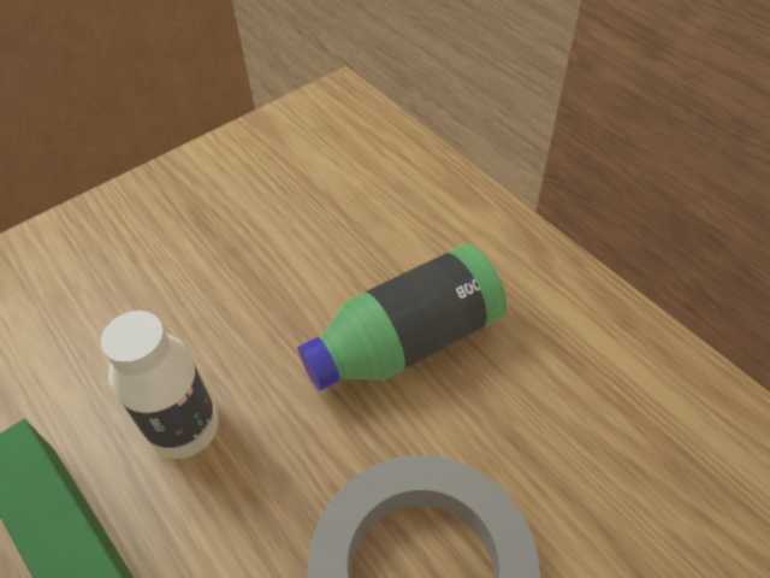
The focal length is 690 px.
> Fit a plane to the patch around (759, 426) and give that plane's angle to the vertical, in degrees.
90
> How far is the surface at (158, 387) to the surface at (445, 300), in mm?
168
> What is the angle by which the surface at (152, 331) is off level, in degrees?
0
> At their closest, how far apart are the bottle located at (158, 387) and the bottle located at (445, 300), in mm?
58
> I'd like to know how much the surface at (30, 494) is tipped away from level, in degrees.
0
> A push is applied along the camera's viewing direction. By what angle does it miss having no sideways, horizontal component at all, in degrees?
37
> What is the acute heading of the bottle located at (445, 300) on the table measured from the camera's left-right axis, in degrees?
31
